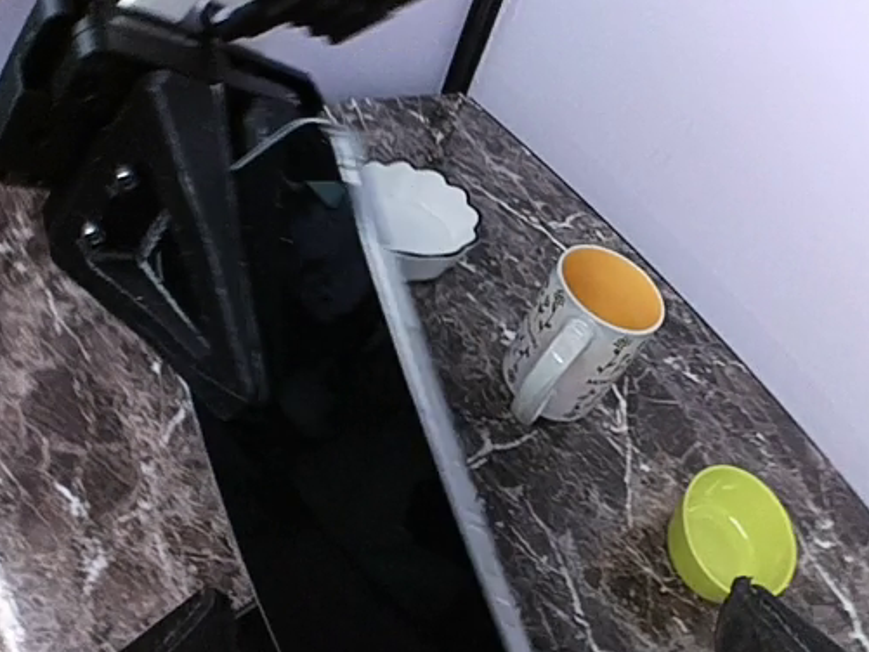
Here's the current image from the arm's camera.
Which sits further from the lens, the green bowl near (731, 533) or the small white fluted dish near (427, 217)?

It would be the small white fluted dish.

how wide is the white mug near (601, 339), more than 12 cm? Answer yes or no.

no

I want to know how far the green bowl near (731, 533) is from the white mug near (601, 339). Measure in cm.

roughly 20.8 cm

